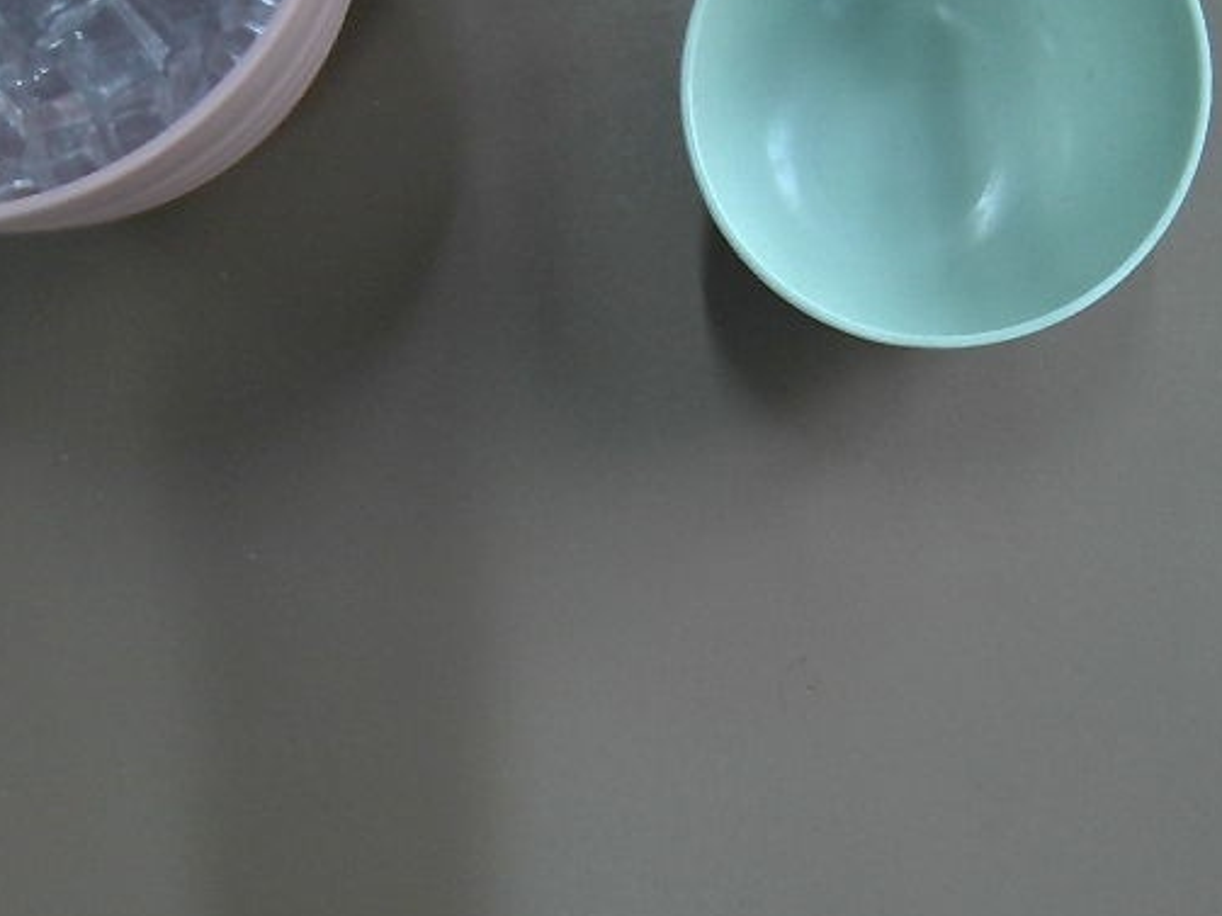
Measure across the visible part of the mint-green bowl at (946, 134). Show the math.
Real size ~ 13.2 cm
Edge pixels: (688, 144), (1201, 144)
Apparent size = 1201 - 688 = 513 px
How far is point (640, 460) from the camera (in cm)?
35.1
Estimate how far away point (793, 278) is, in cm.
30.3
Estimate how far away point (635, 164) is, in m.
0.349
